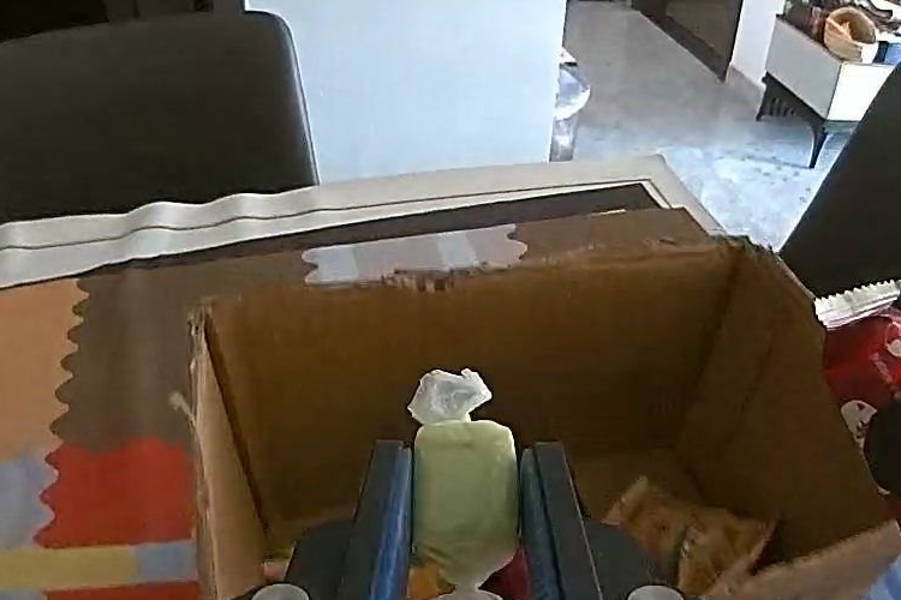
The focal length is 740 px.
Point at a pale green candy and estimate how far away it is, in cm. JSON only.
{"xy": [464, 461], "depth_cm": 11.9}
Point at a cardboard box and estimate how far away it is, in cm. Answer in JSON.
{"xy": [670, 364], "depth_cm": 34.2}
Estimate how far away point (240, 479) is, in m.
0.290
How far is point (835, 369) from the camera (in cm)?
13.7
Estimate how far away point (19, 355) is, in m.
0.432
